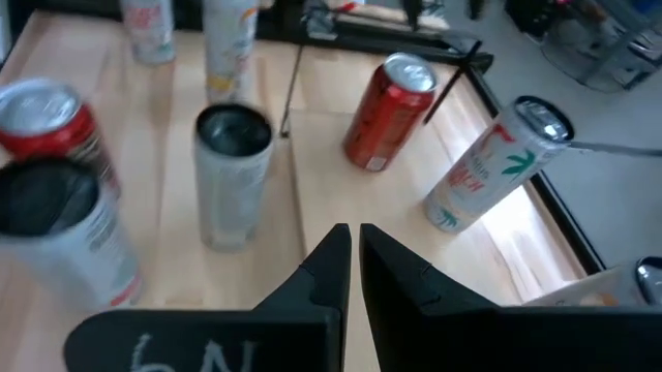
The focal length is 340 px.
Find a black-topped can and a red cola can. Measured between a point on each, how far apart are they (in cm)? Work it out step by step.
Black-topped can: at (233, 138), depth ≈ 23.3 cm
Red cola can: at (49, 127), depth ≈ 23.5 cm
Gap in the image plane ≈ 13.1 cm
Depth gap = 23.5 - 23.3 = 0.2 cm
Straight-line distance = √(gap in the image plane² + depth gap²) = √(13.1² + 0.2²) = 13.1 cm
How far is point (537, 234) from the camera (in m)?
0.474
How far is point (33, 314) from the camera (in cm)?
26.9
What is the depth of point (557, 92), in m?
2.494
